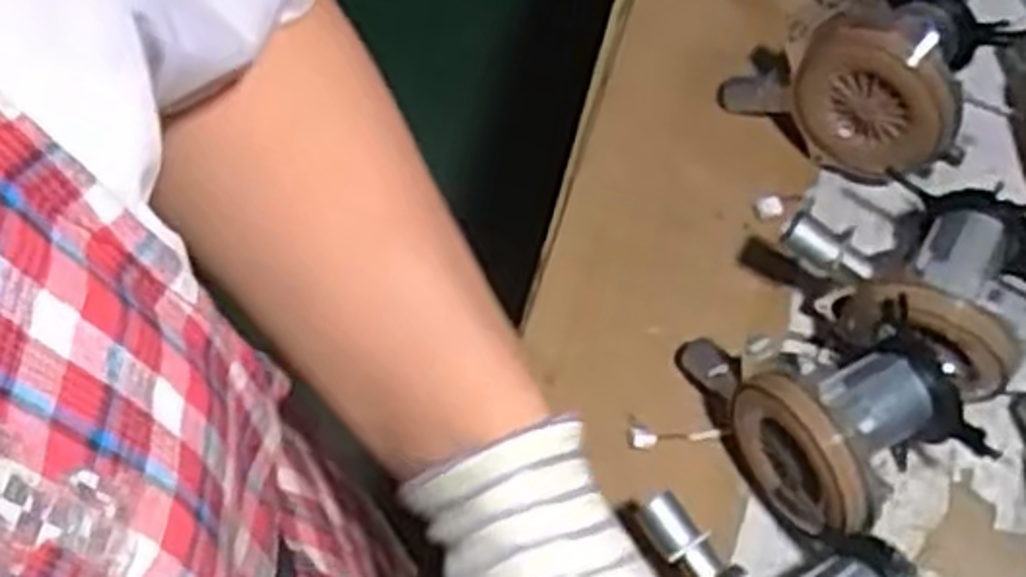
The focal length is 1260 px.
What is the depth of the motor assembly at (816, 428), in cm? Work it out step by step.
Edges: (675, 356), (995, 454)
Physical size ≈ 18.6 cm
Size in the image = √((995 - 675)² + (454 - 356)²) = 335 px
Distance = focal length · physical size / size in the image = 1260 · 18.6 / 335 = 70.0 cm
